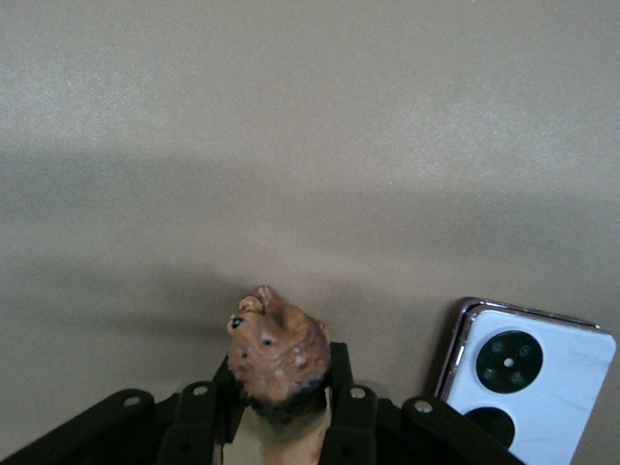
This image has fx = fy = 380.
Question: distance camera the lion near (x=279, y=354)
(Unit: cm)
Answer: 12.7cm

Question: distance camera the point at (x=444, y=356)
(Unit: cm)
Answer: 18.5cm

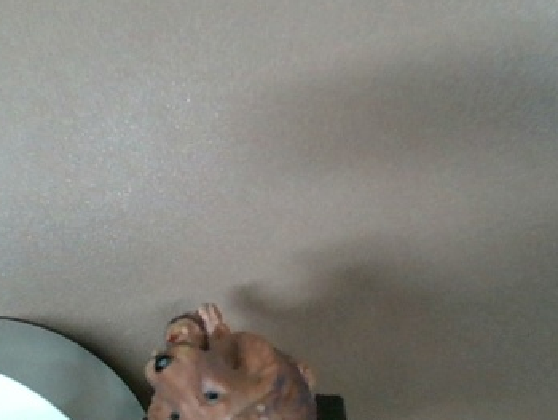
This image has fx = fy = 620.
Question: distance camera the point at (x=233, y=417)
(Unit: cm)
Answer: 11.6cm

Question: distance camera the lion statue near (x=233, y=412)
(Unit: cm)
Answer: 11.6cm

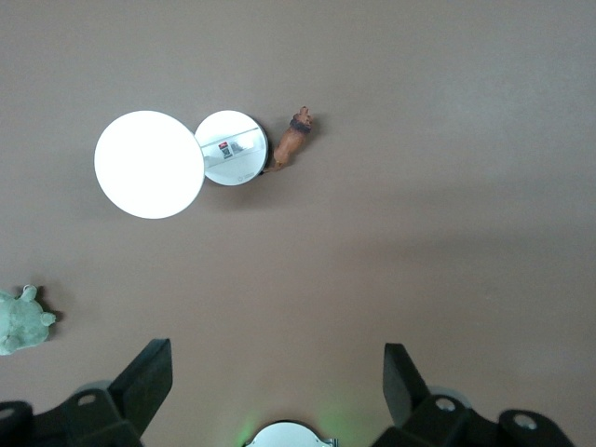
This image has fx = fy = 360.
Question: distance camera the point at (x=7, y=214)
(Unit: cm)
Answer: 63.5cm

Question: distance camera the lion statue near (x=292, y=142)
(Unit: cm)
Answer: 54.7cm

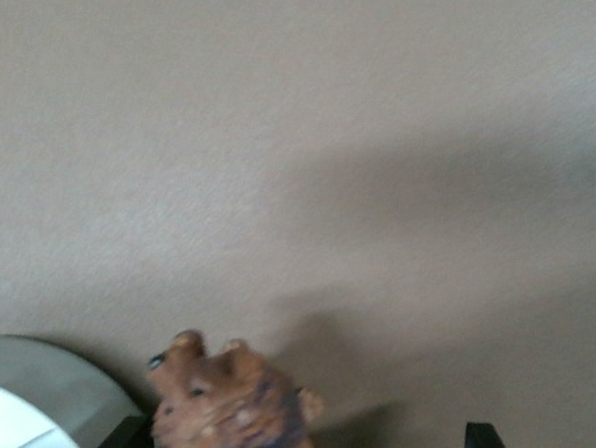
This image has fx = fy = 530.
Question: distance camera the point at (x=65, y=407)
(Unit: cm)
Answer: 16.3cm

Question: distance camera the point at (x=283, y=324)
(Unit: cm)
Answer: 17.9cm

